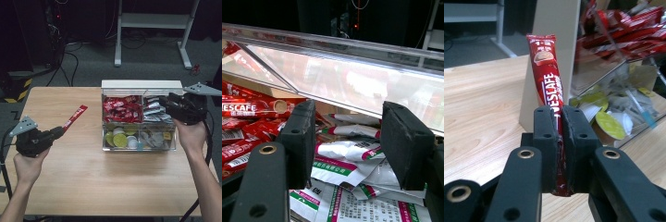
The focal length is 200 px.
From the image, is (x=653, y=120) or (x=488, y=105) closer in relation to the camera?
(x=653, y=120)

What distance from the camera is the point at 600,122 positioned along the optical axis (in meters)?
0.299

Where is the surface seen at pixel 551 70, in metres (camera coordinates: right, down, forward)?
(-0.003, -0.027, 0.137)

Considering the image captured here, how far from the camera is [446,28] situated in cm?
201.2

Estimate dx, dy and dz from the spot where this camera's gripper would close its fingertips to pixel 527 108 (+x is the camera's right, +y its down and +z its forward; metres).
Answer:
(-0.047, -0.012, 0.232)

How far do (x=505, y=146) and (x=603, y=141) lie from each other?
159 mm

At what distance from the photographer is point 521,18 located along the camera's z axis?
2.371 metres

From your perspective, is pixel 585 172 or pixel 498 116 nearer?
pixel 585 172

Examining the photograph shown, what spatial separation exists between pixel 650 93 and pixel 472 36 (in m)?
2.103

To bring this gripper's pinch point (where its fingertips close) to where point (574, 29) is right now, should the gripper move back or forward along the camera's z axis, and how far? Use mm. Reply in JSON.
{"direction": "forward", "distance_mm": 108}

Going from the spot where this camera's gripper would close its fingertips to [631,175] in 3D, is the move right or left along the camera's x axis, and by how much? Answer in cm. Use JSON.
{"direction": "right", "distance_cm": 2.3}

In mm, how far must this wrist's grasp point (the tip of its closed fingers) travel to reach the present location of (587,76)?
149

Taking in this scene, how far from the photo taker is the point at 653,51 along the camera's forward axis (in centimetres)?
23.0

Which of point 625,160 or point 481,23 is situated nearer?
point 625,160

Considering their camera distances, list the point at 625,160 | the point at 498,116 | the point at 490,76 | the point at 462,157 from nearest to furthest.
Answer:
the point at 625,160 → the point at 462,157 → the point at 498,116 → the point at 490,76

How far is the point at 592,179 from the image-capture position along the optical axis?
0.079m

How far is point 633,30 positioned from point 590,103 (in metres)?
0.127

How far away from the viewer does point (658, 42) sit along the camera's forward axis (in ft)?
0.769

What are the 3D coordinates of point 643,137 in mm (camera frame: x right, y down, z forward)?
(186, 56, 445)

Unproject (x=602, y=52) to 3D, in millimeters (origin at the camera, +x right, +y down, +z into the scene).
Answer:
(51, -64, 225)

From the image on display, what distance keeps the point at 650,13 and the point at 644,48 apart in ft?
0.215

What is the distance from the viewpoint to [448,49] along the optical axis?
5.787 ft

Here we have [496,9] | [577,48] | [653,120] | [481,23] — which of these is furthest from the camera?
[481,23]

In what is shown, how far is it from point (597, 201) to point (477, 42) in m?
2.228

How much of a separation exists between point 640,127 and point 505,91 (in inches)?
11.10

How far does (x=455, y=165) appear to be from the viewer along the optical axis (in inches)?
11.29

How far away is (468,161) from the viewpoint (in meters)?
0.297
